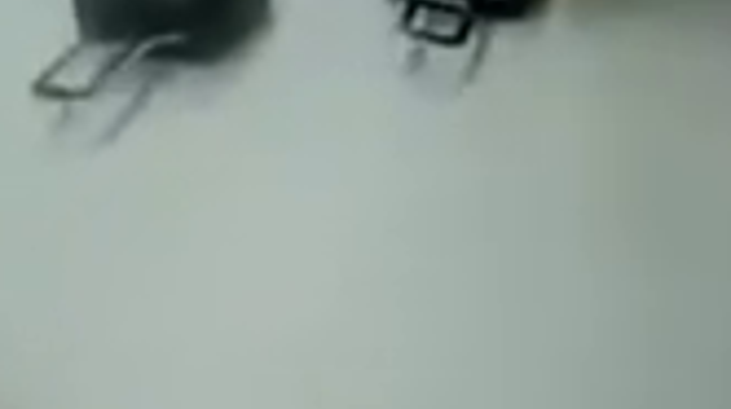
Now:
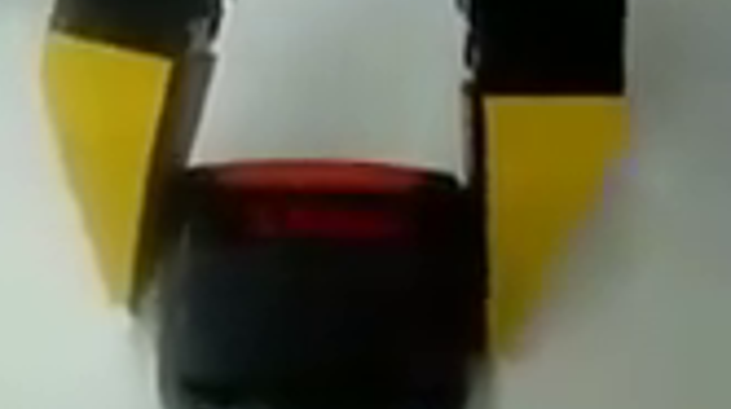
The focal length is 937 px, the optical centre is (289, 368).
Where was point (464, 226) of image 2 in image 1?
moved
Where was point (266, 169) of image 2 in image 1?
moved
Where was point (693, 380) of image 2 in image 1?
out of view
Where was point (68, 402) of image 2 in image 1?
out of view
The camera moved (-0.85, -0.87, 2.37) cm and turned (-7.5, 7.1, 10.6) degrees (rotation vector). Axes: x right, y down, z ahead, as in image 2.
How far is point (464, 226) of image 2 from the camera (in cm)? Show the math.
Same point in image 1: it moved, so can't triangulate
Depth ≈ 14.7 cm
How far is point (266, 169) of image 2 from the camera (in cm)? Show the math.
Same point in image 1: it moved, so can't triangulate
Depth ≈ 14.9 cm
